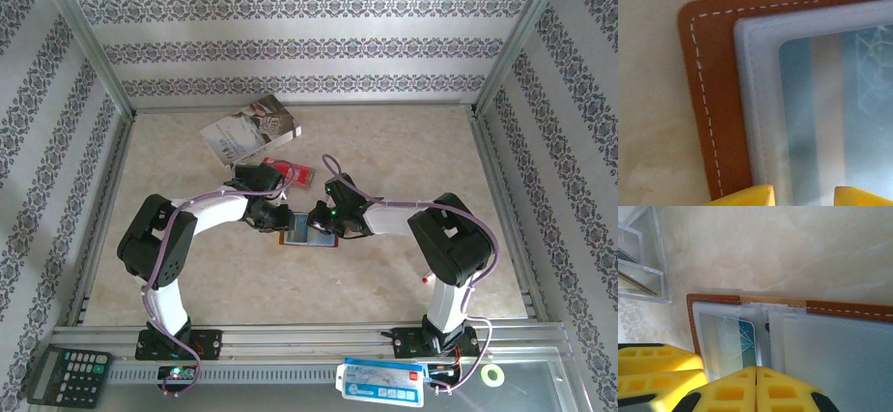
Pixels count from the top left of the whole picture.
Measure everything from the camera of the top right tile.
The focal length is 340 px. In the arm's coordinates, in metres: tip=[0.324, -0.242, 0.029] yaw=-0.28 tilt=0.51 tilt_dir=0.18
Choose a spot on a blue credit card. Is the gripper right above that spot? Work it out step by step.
Blue credit card: at (876, 119)
Going straight down, the gripper lands at: (795, 192)
Offset right in the picture ≈ 0.027 m
Offset up in the picture ≈ 0.018 m
Picture right, in the arm's axes = (cos(yaw), sin(yaw)) = (cos(-0.28), sin(-0.28)) = (0.961, -0.276)
Picture up, in the arm's axes = (-sin(yaw), cos(yaw)) = (0.276, 0.961)
Move = offset right × picture right + offset up × picture up = 0.027 × (0.961, -0.276) + 0.018 × (0.276, 0.961) = (0.031, 0.010) m
Target = tip + move = (0.324, -0.242) + (0.031, 0.010) = (0.355, -0.232) m
Length of the move = √(0.031² + 0.010²) = 0.033 m
Lined up (within 0.02 m)? 0.033 ≥ 0.02, so no
